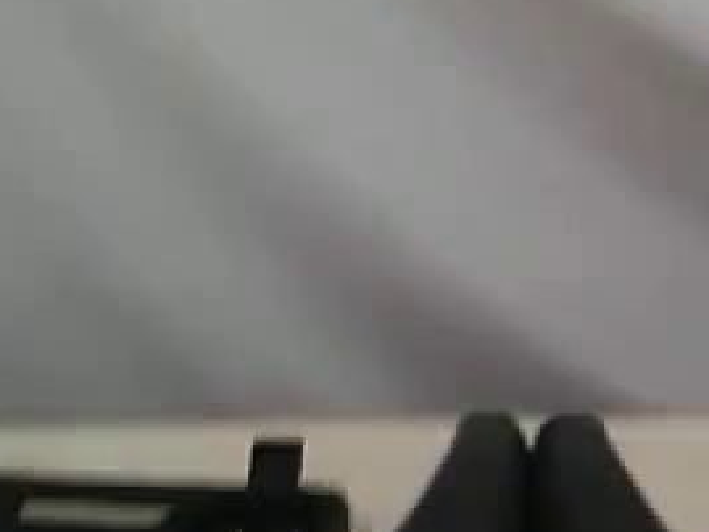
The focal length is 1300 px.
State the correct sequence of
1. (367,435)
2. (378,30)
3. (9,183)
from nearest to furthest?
(367,435)
(378,30)
(9,183)

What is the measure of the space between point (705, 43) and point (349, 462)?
1.144 feet

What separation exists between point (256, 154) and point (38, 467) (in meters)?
0.288

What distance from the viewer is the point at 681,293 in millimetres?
911

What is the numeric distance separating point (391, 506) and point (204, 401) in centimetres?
40.9

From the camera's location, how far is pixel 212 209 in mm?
986

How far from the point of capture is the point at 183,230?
1.002m

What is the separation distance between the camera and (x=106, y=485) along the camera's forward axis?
68.3cm

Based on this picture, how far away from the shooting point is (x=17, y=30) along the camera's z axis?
97.0 cm

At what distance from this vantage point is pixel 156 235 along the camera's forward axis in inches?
39.79

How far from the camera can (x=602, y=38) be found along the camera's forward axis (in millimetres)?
838

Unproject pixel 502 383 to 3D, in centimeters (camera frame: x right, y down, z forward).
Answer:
(11.1, 8.8, 97.9)

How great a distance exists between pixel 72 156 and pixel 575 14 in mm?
400

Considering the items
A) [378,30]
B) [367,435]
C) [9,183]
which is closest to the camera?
[367,435]

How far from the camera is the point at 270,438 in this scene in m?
0.738

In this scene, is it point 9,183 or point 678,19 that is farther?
point 9,183

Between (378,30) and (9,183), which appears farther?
(9,183)

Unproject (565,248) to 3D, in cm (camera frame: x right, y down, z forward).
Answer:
(15.0, -1.2, 91.9)

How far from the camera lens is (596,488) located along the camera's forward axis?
0.327ft

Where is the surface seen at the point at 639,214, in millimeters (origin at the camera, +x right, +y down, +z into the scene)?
(198, -35, 892)

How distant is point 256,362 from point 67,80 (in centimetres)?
25.7

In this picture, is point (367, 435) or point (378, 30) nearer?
point (367, 435)

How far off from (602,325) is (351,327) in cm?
19.1
